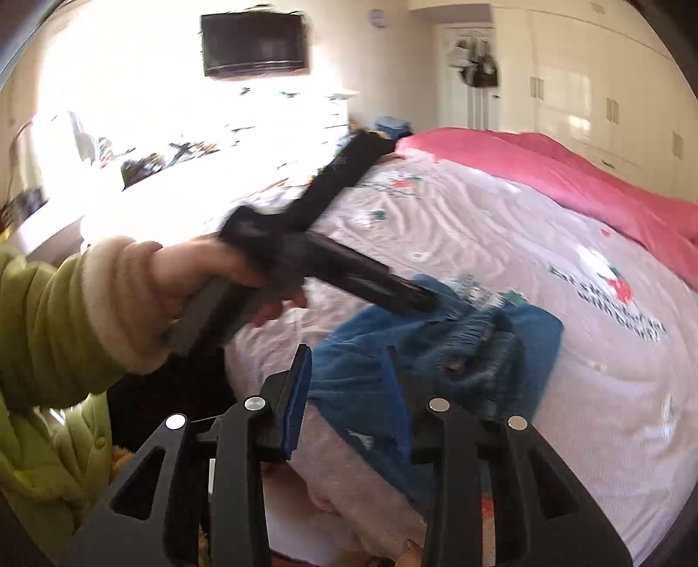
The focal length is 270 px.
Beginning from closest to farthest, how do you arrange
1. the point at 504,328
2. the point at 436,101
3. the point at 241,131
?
the point at 504,328, the point at 241,131, the point at 436,101

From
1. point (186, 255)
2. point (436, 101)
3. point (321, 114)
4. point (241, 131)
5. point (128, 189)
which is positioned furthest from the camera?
point (436, 101)

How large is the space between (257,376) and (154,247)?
0.181 meters

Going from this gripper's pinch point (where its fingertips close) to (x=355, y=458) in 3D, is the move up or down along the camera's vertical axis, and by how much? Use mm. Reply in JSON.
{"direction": "down", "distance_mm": 112}

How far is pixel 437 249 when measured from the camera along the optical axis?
1.421ft

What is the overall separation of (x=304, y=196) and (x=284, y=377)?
0.112 m

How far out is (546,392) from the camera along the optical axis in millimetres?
199

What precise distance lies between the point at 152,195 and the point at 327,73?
1644 millimetres

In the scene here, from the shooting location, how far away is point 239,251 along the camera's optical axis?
6.04 inches

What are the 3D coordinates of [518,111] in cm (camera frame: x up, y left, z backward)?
(171.4, -167.7, -177.3)

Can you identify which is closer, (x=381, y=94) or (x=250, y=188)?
(x=250, y=188)

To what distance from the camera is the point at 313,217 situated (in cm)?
16.4

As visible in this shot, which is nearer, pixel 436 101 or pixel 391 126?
pixel 391 126

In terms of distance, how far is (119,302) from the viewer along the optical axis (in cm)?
15.4

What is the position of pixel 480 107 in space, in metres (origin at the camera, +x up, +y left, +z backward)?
(2.232, -1.671, -2.452)

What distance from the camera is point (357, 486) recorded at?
0.605 ft

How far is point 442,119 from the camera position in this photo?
2942mm

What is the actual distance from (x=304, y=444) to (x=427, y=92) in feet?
11.833

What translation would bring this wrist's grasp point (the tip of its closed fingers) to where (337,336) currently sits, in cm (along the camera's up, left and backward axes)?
(-1.3, 1.0, -13.5)

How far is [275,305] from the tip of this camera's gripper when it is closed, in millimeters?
93

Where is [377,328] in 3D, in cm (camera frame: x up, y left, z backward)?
(-4.0, -3.0, -25.7)

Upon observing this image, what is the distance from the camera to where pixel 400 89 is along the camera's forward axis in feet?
7.390

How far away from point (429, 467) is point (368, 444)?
5.3cm

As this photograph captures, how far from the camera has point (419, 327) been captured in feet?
0.759

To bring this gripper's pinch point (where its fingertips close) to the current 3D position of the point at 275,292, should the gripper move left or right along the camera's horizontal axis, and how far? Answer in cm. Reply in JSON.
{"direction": "left", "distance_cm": 4.8}

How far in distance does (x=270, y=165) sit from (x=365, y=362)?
1.514 meters

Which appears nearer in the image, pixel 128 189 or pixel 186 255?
pixel 186 255
